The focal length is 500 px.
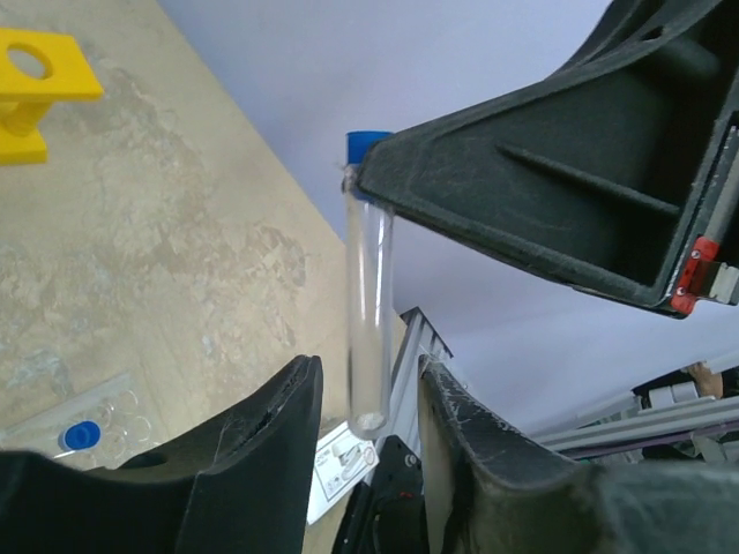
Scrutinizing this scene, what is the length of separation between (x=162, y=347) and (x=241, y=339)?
0.08m

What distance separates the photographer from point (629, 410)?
0.72m

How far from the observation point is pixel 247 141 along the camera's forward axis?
549 mm

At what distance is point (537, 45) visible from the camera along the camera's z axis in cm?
45.7

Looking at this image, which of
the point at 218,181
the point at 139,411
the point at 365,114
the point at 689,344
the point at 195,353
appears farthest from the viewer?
the point at 689,344

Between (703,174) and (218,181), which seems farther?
(218,181)

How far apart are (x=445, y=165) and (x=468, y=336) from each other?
60.9 cm

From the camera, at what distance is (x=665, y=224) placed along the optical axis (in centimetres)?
12.0

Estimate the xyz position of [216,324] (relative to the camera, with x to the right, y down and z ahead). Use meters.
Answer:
(-0.130, 0.041, 0.431)

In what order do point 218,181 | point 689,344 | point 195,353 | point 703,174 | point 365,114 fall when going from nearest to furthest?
point 703,174
point 195,353
point 218,181
point 365,114
point 689,344

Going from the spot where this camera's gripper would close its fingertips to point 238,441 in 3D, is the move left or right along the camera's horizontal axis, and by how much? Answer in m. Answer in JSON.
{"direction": "left", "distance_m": 0.021}

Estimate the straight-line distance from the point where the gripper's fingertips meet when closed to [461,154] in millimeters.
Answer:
67

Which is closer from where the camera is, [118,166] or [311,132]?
[118,166]

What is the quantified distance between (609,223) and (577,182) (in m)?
0.02

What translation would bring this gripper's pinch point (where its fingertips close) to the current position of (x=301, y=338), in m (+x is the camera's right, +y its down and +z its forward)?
(-0.068, 0.036, 0.360)

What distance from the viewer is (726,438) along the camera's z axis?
1.973ft

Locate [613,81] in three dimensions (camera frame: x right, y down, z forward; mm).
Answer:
(62, -50, 122)

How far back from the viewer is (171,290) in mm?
409

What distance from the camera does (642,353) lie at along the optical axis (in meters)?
0.66

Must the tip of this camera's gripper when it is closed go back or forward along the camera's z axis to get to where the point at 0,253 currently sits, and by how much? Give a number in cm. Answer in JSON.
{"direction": "forward", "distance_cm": 17.3}

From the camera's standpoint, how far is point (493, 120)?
120 millimetres

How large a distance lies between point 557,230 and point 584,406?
706 millimetres

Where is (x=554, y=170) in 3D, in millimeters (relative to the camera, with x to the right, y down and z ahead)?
(46, -26, 121)

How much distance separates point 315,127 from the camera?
0.57 meters

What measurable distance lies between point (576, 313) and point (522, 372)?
0.13 meters

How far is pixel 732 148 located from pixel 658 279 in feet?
0.12
